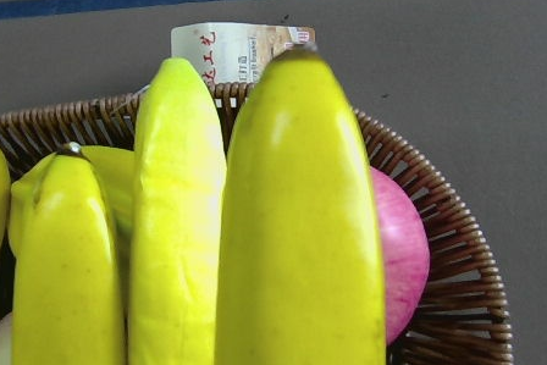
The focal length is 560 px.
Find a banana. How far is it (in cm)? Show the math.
Position in the image: (300, 353)
Opposite edges: (219, 280), (382, 280)
Apparent size = 382 - 219 = 163 px
True size ≈ 3.1 cm
Depth = focal length * true size / apparent size = 560 * 3.1 / 163 = 10.7 cm
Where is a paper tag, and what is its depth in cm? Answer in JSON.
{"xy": [227, 51], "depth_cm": 29.8}
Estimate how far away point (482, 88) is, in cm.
28.6
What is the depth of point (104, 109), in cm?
28.1
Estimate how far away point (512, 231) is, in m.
0.279
